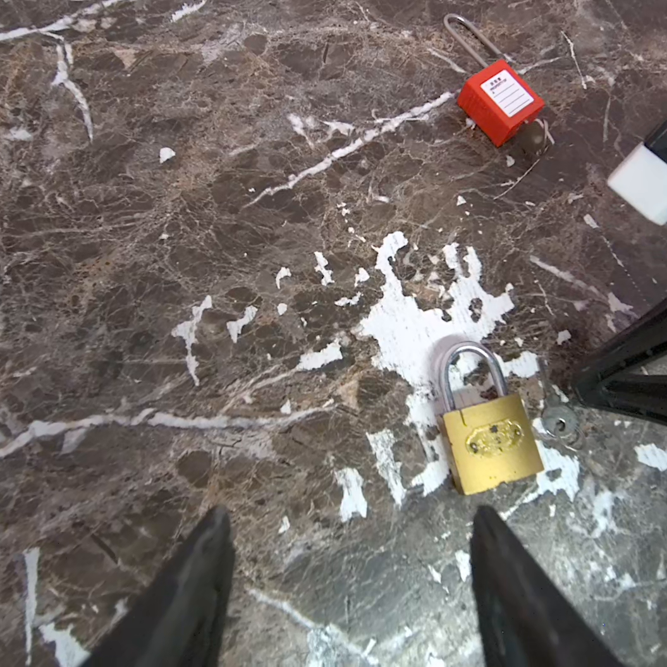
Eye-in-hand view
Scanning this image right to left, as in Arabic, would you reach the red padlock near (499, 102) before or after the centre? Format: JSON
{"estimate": "before"}
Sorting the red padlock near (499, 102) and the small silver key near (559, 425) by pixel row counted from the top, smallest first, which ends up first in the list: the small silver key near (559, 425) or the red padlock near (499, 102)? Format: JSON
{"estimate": "the red padlock"}
